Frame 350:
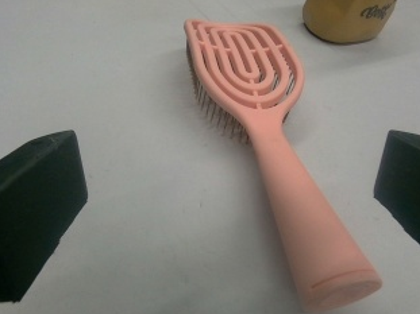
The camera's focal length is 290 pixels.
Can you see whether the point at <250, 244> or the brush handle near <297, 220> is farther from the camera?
The point at <250, 244>.
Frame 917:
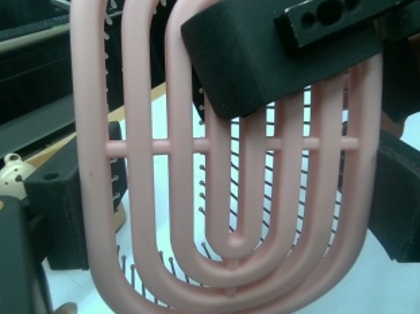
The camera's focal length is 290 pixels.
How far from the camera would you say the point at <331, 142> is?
Maybe 75 mm.
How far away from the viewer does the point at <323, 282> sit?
Approximately 83 mm.
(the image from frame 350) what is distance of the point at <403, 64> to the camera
274 mm or so.
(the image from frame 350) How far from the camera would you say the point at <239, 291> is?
Looks like 130 mm.
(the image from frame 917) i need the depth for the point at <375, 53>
It's roughly 66 mm from the lens.
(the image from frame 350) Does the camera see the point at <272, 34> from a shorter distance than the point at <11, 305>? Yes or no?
No
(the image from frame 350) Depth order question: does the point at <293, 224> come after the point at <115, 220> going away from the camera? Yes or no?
No
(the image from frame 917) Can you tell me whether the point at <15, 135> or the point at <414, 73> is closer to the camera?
The point at <414, 73> is the nearer one.
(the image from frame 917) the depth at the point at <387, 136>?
That's 85 mm.
